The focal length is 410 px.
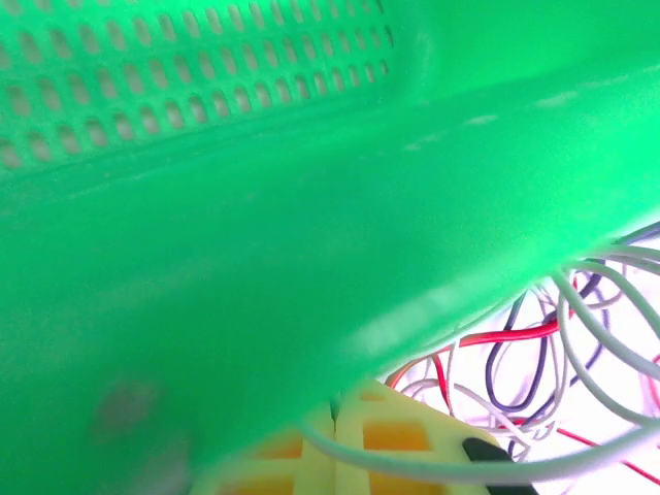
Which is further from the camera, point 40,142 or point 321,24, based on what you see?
point 321,24

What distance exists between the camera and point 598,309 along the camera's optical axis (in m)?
0.18

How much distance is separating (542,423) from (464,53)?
0.468 feet

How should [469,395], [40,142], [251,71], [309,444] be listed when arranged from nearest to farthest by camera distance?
[309,444] → [40,142] → [251,71] → [469,395]

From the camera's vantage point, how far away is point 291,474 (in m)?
0.06

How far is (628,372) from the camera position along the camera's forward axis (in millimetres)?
180

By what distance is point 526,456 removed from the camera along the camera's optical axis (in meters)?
0.16

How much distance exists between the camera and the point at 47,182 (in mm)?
100

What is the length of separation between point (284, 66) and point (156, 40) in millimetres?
36

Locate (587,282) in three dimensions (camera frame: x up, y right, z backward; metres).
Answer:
(-0.015, 0.111, -0.174)

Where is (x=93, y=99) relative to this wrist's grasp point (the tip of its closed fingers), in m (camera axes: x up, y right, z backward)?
(0.073, -0.063, -0.010)

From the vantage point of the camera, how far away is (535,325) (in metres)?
0.16

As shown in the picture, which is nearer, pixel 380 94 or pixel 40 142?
pixel 40 142

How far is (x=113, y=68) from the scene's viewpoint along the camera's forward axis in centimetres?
10.5

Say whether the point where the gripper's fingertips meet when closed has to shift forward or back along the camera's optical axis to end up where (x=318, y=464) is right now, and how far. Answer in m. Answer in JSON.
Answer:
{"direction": "back", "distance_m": 0.036}

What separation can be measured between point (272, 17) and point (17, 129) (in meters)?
0.08

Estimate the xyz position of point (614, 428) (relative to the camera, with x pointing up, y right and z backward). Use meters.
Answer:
(-0.078, 0.123, -0.173)

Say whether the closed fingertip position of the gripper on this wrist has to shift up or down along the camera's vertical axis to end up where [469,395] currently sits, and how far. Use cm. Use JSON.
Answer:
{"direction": "down", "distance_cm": 2.0}

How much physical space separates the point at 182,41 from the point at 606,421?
0.22 metres

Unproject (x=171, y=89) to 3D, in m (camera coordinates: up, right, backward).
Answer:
(0.044, -0.044, -0.111)

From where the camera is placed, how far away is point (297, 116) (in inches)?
4.97

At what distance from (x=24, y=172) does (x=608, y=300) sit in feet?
0.71

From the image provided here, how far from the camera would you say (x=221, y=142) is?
11.6 cm

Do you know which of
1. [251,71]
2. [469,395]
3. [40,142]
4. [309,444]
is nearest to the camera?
[309,444]

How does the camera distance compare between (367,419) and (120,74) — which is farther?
(120,74)

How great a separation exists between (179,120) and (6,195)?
0.149 ft

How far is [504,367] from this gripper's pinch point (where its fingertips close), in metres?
0.09
